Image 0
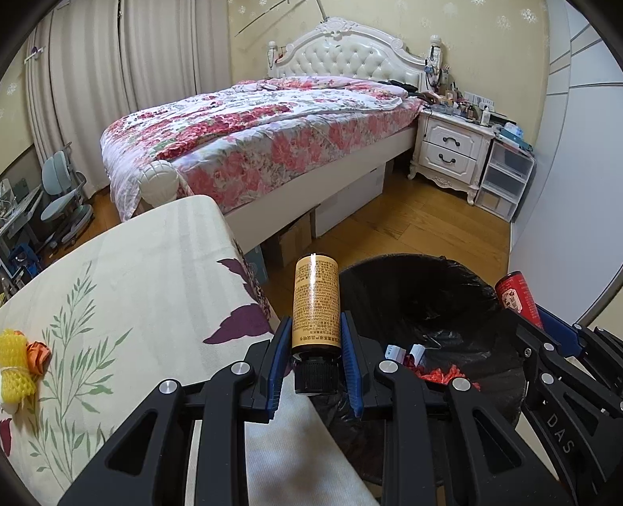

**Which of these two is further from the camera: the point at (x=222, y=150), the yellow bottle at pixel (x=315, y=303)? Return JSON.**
{"value": "point at (x=222, y=150)"}

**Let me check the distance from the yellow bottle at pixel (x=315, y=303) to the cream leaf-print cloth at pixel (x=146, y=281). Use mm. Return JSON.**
{"value_mm": 174}

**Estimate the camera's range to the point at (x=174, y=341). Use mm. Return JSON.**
{"value_mm": 147}

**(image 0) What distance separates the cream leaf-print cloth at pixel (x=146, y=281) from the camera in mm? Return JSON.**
{"value_mm": 188}

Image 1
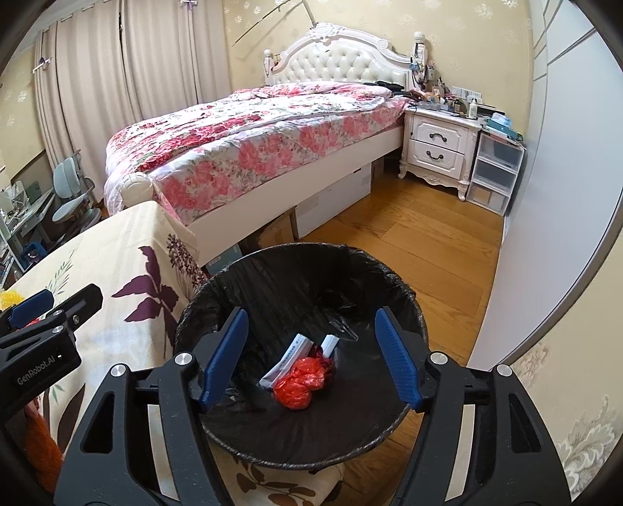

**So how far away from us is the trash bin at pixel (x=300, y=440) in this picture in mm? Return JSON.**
{"value_mm": 182}

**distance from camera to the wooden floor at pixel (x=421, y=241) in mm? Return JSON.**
{"value_mm": 1157}

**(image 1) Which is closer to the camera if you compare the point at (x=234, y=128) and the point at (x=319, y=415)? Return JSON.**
{"value": "point at (x=319, y=415)"}

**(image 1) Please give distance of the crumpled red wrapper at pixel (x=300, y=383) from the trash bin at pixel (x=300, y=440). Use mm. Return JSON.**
{"value_mm": 83}

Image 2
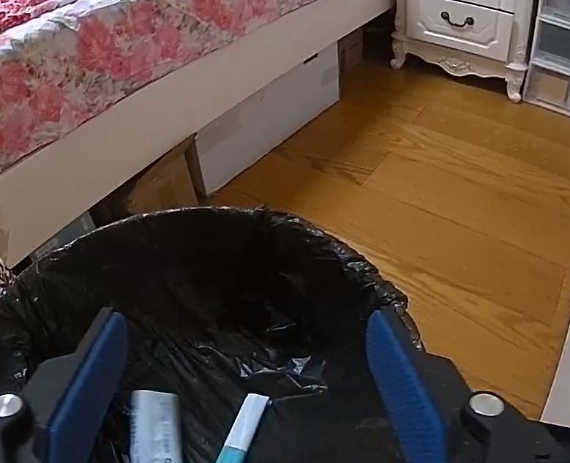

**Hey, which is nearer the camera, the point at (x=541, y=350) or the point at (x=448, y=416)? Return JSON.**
{"value": "point at (x=448, y=416)"}

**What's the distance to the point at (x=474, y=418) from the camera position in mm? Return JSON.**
{"value_mm": 74}

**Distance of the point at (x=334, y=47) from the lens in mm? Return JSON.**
{"value_mm": 1361}

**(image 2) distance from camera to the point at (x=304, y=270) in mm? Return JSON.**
{"value_mm": 296}

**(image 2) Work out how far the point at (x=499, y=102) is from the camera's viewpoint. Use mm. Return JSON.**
{"value_mm": 1490}

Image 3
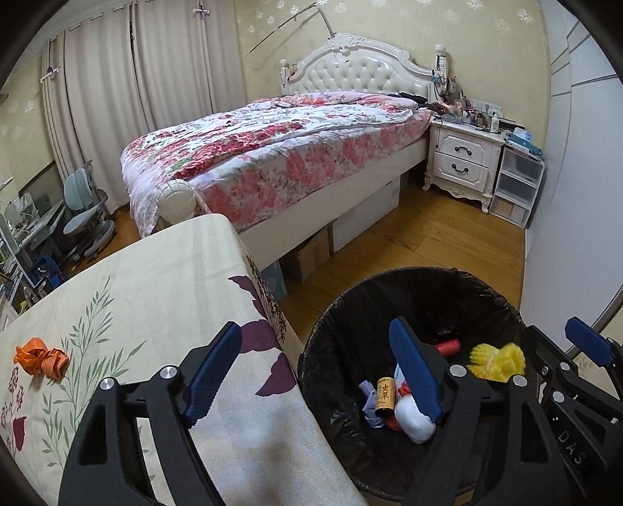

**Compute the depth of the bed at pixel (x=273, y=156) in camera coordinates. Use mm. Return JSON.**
{"value_mm": 622}

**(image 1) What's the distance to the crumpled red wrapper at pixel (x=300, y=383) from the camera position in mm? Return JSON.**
{"value_mm": 261}

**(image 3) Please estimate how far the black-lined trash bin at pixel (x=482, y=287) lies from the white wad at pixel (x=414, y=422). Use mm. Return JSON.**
{"value_mm": 184}

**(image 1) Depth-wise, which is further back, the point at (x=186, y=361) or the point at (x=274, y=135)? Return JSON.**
{"value": "point at (x=274, y=135)"}

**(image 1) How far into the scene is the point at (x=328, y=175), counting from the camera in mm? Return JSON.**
{"value_mm": 1101}

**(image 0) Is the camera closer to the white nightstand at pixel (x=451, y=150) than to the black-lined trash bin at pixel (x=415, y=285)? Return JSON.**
{"value": false}

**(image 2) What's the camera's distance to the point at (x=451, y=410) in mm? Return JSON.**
{"value_mm": 79}

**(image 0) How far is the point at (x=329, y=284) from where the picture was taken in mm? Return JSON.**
{"value_mm": 118}

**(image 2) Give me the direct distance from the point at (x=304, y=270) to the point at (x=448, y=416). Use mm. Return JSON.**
{"value_mm": 219}

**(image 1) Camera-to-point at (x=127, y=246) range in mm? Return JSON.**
{"value_mm": 251}

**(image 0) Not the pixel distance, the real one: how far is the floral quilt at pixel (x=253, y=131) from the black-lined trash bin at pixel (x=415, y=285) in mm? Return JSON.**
{"value_mm": 571}

